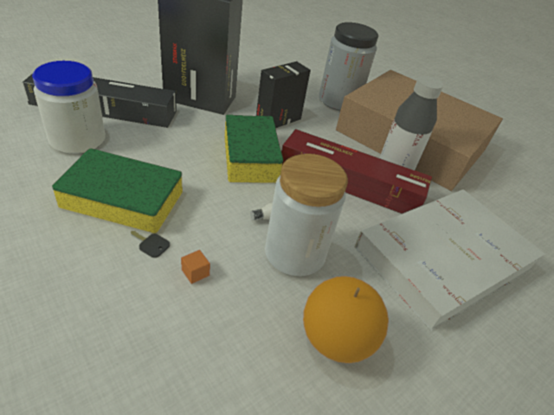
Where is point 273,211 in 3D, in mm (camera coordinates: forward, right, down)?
(396, -3, 4)

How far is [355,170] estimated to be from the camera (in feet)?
1.684

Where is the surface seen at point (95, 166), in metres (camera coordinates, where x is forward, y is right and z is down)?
(0.466, -0.200, -0.045)

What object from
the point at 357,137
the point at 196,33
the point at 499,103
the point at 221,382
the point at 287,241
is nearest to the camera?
the point at 221,382

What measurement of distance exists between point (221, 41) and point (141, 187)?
0.776 ft

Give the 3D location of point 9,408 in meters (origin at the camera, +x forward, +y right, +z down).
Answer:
(0.309, -0.195, 0.147)

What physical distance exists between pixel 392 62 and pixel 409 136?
0.415m

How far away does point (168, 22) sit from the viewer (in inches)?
22.00

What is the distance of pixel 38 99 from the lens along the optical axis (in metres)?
0.476

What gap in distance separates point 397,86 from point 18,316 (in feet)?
1.874

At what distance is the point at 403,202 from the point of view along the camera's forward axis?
0.513 m

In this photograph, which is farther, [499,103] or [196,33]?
[499,103]

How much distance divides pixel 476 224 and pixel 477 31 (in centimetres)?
80.5

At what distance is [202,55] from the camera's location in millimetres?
579

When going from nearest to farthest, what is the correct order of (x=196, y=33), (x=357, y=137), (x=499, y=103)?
(x=196, y=33) → (x=357, y=137) → (x=499, y=103)

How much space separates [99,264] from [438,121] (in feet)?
1.538

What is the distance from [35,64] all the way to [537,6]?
4.724ft

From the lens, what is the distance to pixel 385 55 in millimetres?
883

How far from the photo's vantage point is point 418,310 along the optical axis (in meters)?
0.415

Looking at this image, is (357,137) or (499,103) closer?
(357,137)

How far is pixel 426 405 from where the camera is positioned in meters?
0.352

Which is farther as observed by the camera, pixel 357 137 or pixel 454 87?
pixel 454 87

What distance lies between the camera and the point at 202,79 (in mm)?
603
